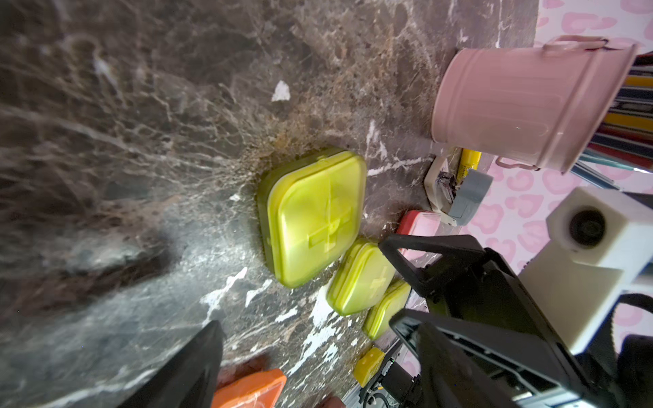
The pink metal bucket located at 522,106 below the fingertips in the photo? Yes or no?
no

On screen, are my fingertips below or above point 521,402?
above

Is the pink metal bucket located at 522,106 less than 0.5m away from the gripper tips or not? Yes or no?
yes

